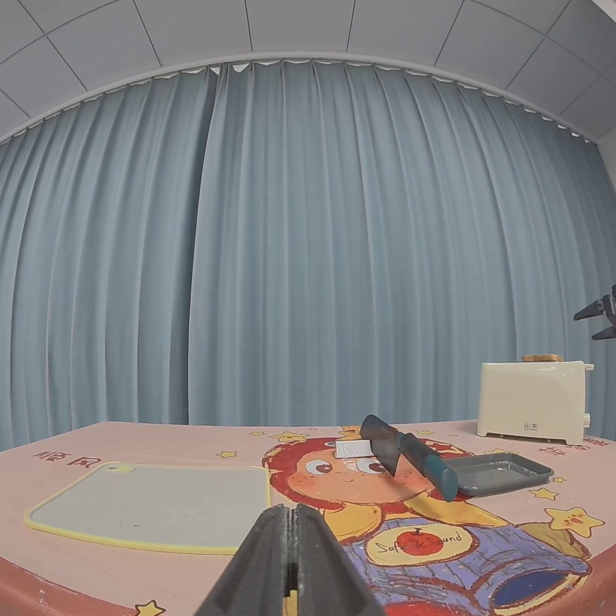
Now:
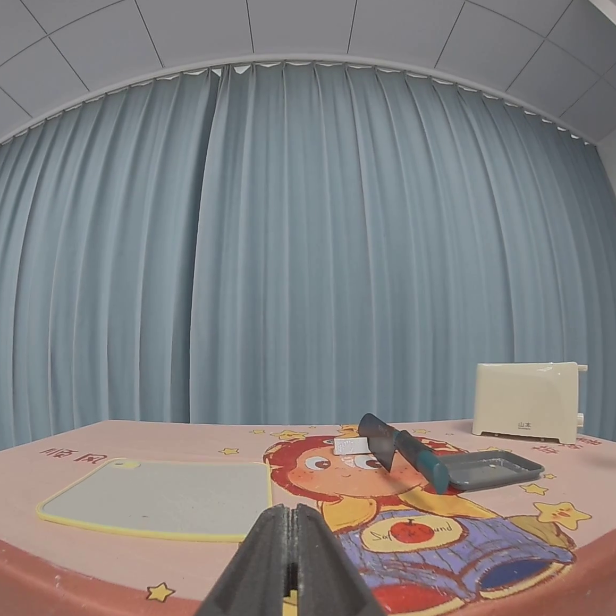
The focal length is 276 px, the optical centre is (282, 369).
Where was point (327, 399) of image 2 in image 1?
[327, 400]
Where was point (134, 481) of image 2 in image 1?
[127, 487]
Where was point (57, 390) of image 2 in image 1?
[55, 391]
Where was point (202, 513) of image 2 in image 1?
[196, 522]
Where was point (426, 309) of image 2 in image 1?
[428, 308]
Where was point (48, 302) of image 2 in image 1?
[46, 302]
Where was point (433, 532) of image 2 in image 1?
[443, 542]
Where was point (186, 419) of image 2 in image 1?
[185, 420]
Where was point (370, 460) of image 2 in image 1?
[373, 463]
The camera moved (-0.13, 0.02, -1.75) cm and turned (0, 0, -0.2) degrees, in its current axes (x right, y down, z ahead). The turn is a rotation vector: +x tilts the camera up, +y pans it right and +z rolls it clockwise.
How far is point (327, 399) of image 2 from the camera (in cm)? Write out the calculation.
Same point in image 1: (327, 400)
Lens distortion: small
Corrected for the turn = (327, 400) rotated by (0, 0, 0.2) degrees = (327, 400)
Shift in y = 400 - 399 = 1 px, too small to triangulate
Depth by eye: about 117.3 cm
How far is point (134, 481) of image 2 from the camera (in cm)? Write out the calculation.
Same point in image 1: (127, 487)
Lens distortion: too large to triangulate
Depth by eye: about 31.7 cm
